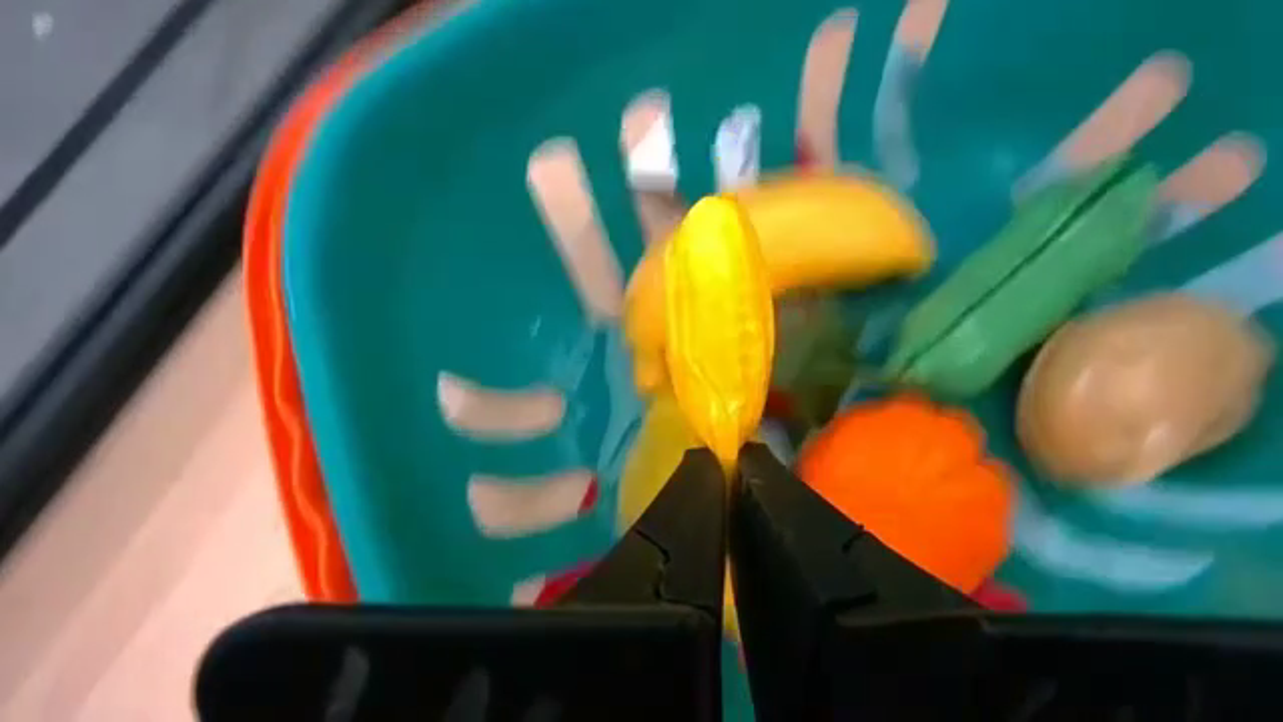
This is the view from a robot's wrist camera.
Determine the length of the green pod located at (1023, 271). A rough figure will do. 92 mm.
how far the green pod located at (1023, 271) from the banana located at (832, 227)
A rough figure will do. 54 mm.
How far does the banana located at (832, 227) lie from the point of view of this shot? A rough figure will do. 174 mm.
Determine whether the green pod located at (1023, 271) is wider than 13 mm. Yep.
